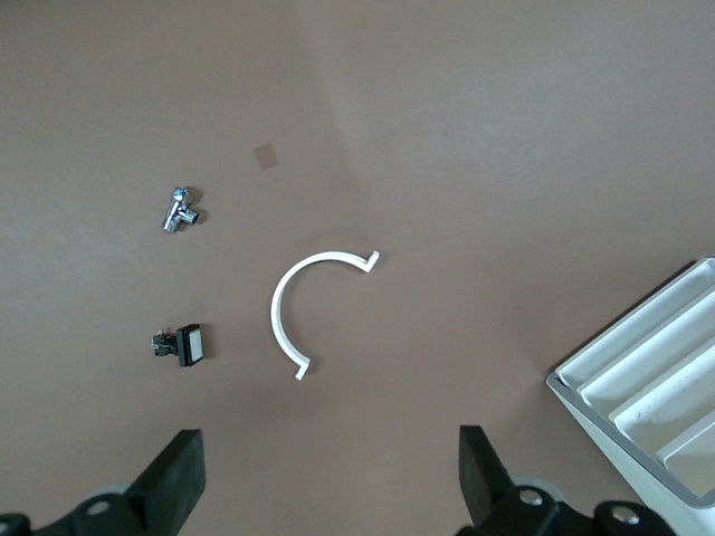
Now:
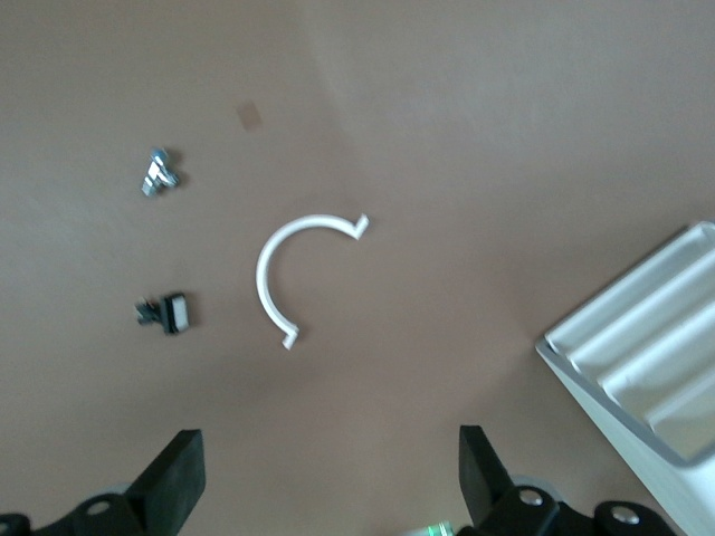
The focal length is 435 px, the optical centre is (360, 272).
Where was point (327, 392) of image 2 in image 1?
[338, 424]
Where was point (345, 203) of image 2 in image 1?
[357, 239]
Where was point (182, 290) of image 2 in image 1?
[198, 323]
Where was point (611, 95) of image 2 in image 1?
[613, 135]
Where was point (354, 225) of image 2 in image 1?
[366, 259]
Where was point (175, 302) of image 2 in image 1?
[192, 333]
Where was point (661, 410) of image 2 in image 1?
[673, 445]
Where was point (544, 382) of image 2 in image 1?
[556, 416]
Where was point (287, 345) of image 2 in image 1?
[299, 377]
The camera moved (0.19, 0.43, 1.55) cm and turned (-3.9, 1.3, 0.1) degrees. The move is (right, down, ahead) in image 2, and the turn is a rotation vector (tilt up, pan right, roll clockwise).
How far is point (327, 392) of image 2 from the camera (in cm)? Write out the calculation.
Match in image 1: (338, 424)
Lens distortion: small
Corrected for the turn = (338, 424) rotated by (3.9, -1.3, -0.1) degrees = (329, 392)
Disparity in x = 329 − 327 = 2 px, too small to triangulate
Estimated depth ≈ 60.6 cm
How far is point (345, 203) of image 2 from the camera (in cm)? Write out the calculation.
Match in image 1: (357, 239)
Lens distortion: small
Corrected for the turn = (357, 239) rotated by (3.9, -1.3, -0.1) degrees = (347, 209)
Disparity in y = 209 − 203 = 6 px, too small to triangulate
Estimated depth ≈ 55.9 cm
